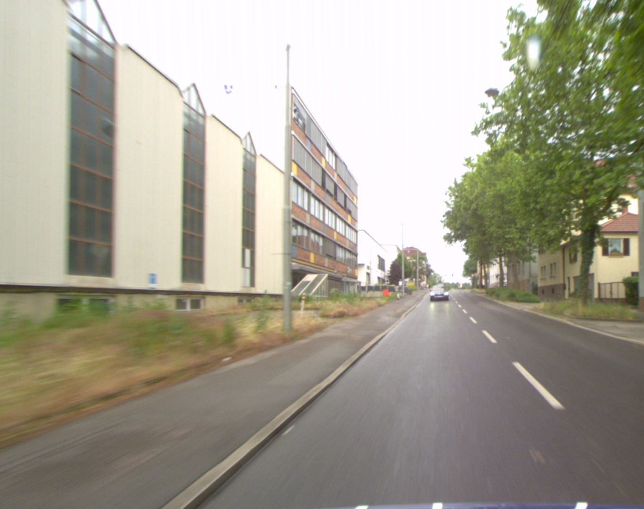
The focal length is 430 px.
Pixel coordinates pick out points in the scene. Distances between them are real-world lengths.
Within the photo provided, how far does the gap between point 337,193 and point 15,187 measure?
119 feet

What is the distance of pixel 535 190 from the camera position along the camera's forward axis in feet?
57.5

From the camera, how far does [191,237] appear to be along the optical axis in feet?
72.7

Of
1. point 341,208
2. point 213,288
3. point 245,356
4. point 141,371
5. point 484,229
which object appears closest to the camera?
point 141,371

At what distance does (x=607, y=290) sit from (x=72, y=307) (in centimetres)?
3102

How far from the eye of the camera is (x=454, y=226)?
56.7 meters

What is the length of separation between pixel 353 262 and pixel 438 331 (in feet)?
139

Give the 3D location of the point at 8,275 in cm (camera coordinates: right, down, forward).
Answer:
(-791, 67, 1409)

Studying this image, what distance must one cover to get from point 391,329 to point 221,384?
9.36 meters

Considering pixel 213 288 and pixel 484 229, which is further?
pixel 484 229

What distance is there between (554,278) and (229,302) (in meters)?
31.3

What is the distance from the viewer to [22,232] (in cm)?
1462

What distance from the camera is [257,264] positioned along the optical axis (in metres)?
28.9

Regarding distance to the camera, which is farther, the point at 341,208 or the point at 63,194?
the point at 341,208

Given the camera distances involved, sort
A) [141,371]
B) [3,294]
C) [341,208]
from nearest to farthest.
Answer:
1. [141,371]
2. [3,294]
3. [341,208]

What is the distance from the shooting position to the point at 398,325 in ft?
57.8

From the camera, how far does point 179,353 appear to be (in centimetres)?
820

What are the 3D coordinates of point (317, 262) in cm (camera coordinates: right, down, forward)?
(11, 81, 4141)

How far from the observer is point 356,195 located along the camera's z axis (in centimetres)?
5998

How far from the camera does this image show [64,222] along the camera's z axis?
15805 millimetres

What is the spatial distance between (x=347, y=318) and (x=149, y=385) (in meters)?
13.9

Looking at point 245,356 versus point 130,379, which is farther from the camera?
point 245,356

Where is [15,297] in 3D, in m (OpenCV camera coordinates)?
(-7.94, 1.29, 14.36)
